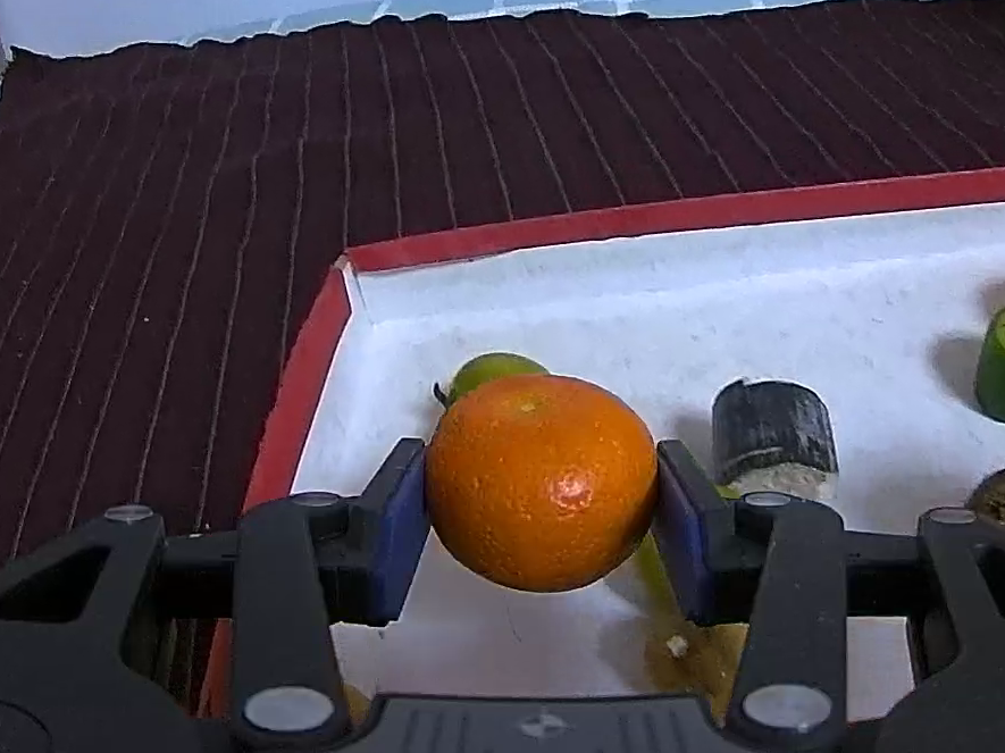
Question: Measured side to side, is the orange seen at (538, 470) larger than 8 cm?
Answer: No

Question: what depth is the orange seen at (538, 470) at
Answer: Roughly 12.8 cm.

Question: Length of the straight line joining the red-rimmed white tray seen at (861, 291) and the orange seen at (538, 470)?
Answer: The distance is about 20.3 cm.

